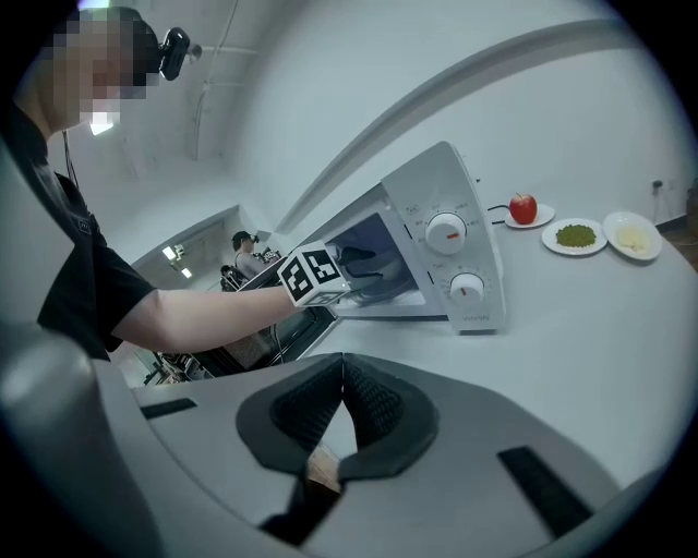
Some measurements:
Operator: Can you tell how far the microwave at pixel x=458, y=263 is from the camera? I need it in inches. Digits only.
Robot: 6.5
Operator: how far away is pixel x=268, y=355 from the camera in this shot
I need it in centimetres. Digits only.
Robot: 39.0
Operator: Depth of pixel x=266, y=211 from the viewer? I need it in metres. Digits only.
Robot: 2.183
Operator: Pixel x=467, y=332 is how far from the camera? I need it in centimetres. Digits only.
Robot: 22.2
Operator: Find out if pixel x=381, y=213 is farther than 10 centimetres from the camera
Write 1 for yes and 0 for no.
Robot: 1
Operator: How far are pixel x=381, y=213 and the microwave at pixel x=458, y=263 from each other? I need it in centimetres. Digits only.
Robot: 12.2
